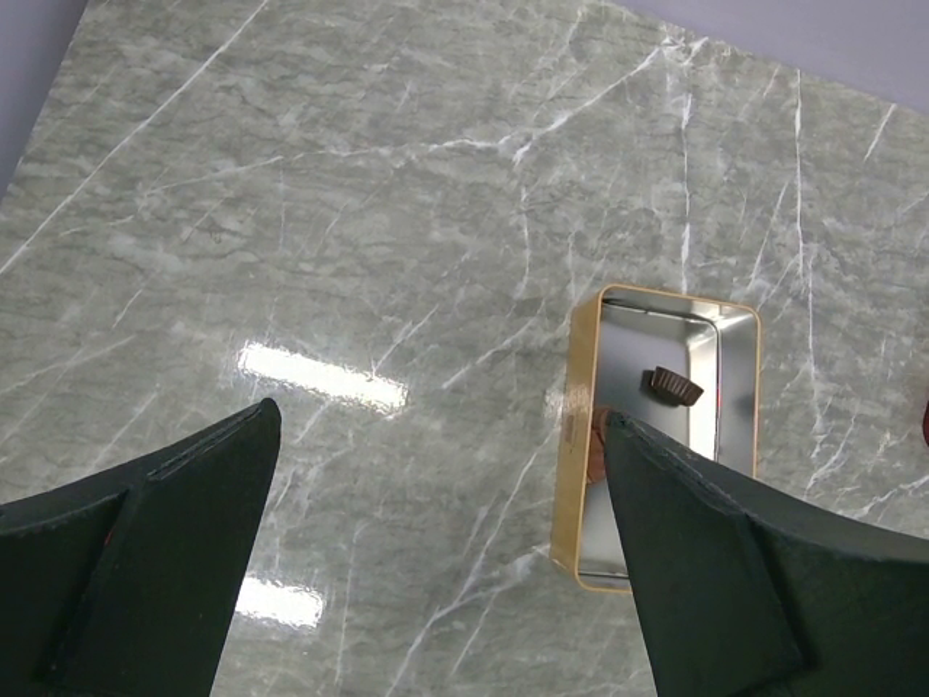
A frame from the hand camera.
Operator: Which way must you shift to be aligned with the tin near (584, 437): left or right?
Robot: Right
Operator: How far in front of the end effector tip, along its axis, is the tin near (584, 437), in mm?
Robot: 107 millimetres
